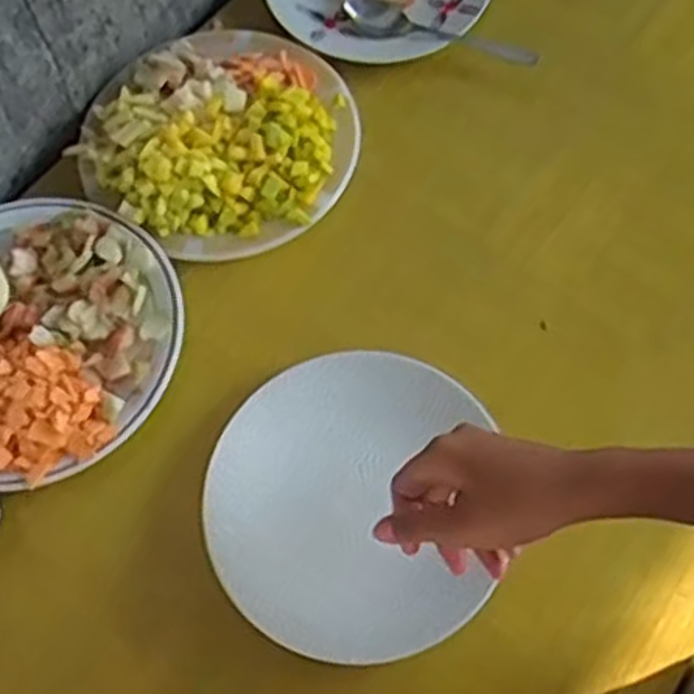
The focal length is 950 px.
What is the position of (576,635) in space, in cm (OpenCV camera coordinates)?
(14.8, 18.5, 61.5)

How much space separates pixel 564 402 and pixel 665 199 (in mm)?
185

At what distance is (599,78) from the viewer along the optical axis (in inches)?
31.08

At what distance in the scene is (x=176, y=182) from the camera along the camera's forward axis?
28.60 inches

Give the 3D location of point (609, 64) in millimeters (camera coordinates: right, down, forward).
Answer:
(227, -245, 801)

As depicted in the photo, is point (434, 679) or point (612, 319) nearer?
point (434, 679)

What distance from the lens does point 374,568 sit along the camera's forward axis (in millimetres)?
616

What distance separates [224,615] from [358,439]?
14.3 centimetres

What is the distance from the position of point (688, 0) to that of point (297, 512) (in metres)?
0.57

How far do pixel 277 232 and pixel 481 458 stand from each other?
0.30 metres

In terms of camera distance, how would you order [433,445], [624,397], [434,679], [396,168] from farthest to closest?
[396,168], [624,397], [434,679], [433,445]

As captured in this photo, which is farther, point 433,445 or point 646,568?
point 646,568

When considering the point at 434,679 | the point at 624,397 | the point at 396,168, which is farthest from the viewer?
the point at 396,168

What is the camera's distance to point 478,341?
708mm

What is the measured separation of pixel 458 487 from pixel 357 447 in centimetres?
15.5

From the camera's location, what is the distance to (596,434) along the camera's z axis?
2.273 feet

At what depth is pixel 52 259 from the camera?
0.72 meters

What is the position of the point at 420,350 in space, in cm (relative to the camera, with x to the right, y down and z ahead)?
(5.6, 0.2, 71.1)

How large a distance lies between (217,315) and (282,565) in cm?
20.5

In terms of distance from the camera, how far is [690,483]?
0.45 meters

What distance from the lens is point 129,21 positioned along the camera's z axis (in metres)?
0.79

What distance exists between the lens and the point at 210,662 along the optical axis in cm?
61.9

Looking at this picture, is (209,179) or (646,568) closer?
(646,568)
